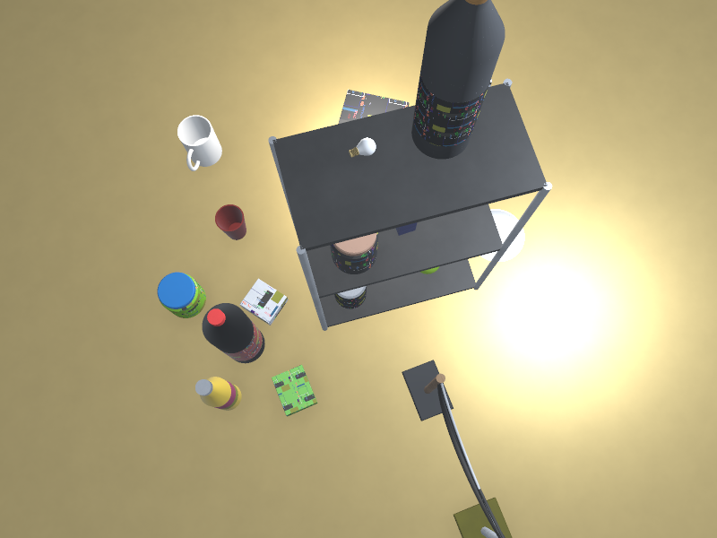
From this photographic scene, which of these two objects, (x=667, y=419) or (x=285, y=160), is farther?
(x=667, y=419)

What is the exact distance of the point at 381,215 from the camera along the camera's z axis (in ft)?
2.918

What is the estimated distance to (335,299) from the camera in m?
1.449

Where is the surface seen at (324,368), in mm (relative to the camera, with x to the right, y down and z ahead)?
(-77, 226, 1418)

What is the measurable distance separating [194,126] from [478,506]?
1.090 metres

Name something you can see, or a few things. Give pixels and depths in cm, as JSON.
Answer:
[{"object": "mug", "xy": [197, 134], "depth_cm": 155.4}, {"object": "box", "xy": [263, 301], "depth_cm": 143.2}]

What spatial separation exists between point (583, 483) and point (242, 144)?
1125 millimetres

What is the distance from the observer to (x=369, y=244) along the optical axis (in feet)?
3.453

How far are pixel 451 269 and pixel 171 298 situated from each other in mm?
640

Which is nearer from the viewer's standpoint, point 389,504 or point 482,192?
point 482,192

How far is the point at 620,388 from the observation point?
4.597 ft

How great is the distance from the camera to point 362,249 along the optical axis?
1050 mm

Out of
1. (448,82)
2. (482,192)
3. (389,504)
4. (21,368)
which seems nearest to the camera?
(448,82)

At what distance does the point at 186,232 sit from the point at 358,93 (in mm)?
542

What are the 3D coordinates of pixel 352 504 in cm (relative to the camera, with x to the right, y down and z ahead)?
(-1.3, 50.5, 133.6)

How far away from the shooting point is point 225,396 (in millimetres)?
1258

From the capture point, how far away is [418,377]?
54.96 inches

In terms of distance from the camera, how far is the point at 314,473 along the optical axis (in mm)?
1354
